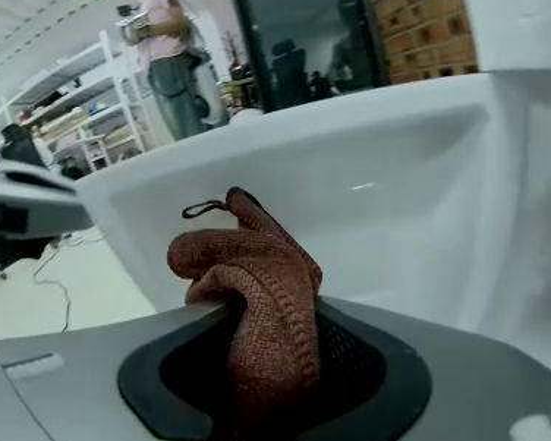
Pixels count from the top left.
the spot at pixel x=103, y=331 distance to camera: 0.06 meters
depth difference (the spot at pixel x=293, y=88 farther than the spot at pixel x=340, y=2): 0.19 meters
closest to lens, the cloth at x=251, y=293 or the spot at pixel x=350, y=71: the cloth at x=251, y=293
